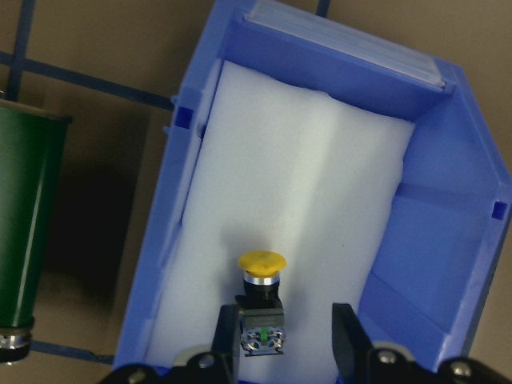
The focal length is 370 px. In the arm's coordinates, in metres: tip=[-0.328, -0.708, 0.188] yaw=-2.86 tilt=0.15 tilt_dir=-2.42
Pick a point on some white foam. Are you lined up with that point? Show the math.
White foam: at (298, 176)
Spot straight below the gripper: (248, 252)
Gap right in the image ≈ 0.043 m
Gap up in the image ≈ 0.062 m
Image right, in the arm's axes = (cos(yaw), sin(yaw)) = (cos(-2.86), sin(-2.86)) = (-0.961, -0.278)
Image up, in the arm's axes = (-sin(yaw), cos(yaw)) = (0.278, -0.961)
Move = gap right * image right + gap up * image up = 0.043 * (-0.961, -0.278) + 0.062 * (0.278, -0.961) = (-0.024, -0.072) m
New position = tip + move = (-0.328, -0.708) + (-0.024, -0.072) = (-0.352, -0.780) m
Length of the move = sqrt((-0.024)^2 + (-0.072)^2) = 0.076 m
Lined up (within 0.02 m)? 0.076 >= 0.02, so no
